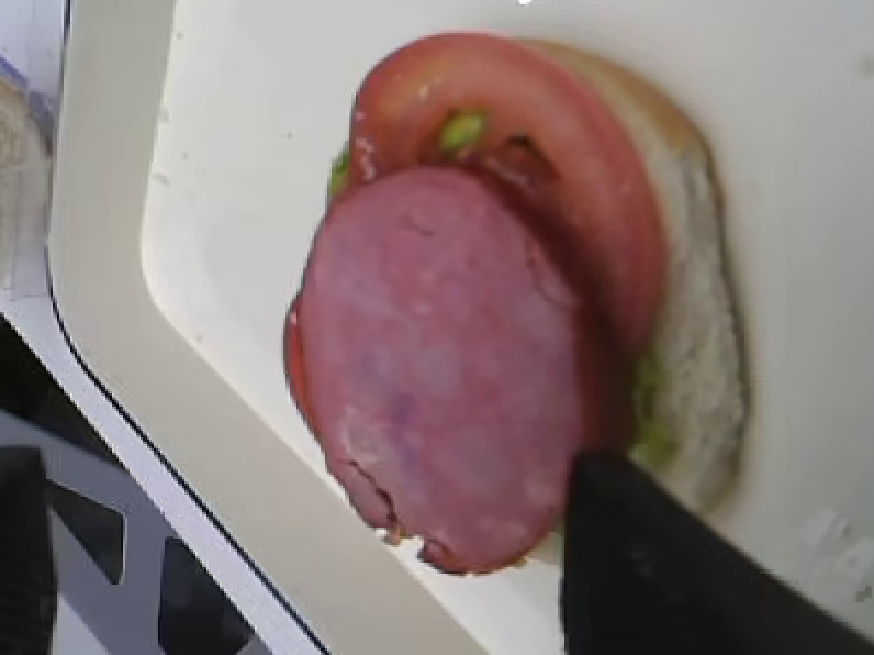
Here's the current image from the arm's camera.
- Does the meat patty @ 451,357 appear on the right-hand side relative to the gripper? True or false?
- true
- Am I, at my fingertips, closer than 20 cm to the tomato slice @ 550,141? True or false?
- true
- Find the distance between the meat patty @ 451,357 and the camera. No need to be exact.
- ~16 cm
